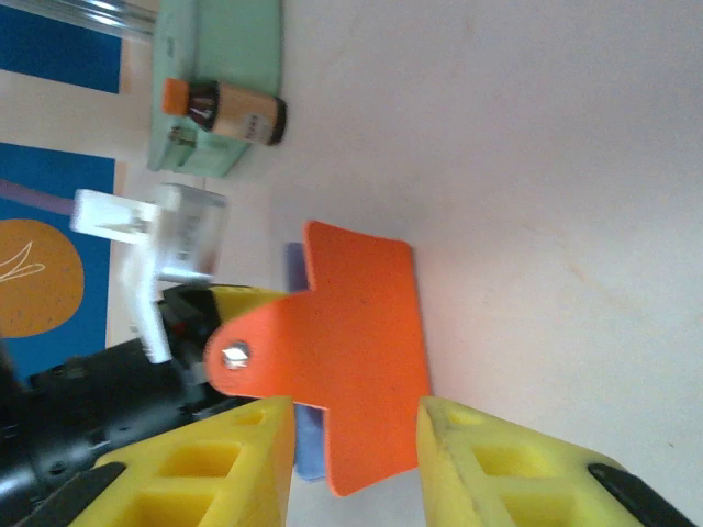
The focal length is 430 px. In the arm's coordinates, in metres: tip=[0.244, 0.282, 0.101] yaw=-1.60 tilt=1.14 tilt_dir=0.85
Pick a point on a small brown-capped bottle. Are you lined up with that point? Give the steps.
Small brown-capped bottle: pixel (227, 110)
Going straight down, the gripper lands at: (589, 390)
Error right in the image ≈ -0.254 m
Error up in the image ≈ 0.199 m
Image right, in the arm's axes = (cos(yaw), sin(yaw)) = (cos(-1.60), sin(-1.60)) = (-0.029, -1.000)
Image up, in the arm's axes = (-sin(yaw), cos(yaw)) = (1.000, -0.029)
Move = error right × image right + error up × image up = -0.254 × (-0.029, -1.000) + 0.199 × (1.000, -0.029) = (0.206, 0.248) m
Goal = tip + move = (0.244, 0.282) + (0.206, 0.248) = (0.450, 0.530) m
Length of the move = √(0.206² + 0.248²) = 0.322 m
Lined up (within 0.02 m)? 0.322 ≥ 0.02, so no
